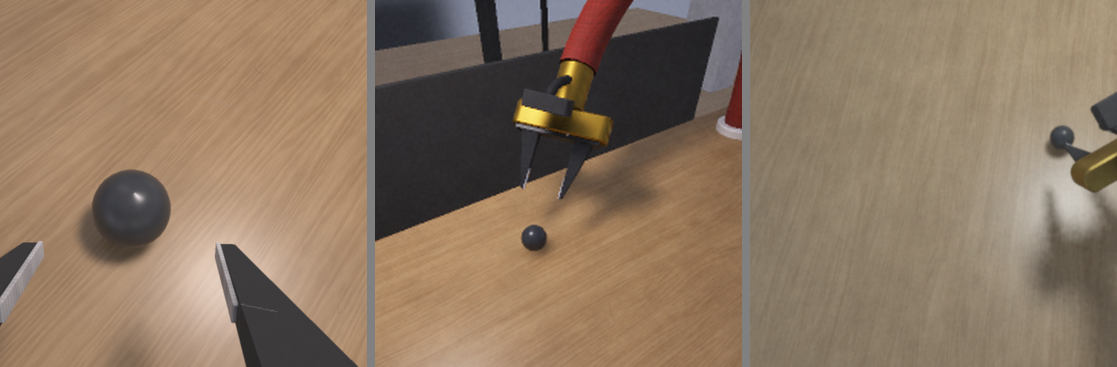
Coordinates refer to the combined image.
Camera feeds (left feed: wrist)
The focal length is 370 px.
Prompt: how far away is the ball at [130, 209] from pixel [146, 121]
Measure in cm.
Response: 8.6 centimeters

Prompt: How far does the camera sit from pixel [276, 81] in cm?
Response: 26.8 centimeters

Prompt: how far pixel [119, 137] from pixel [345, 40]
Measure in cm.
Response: 20.5 centimeters

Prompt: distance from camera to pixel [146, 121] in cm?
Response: 23.5 centimeters

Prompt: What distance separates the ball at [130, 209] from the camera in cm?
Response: 16.6 centimeters

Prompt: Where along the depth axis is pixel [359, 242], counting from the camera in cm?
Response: 21.8 centimeters

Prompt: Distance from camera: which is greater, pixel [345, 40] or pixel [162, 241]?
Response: pixel [345, 40]

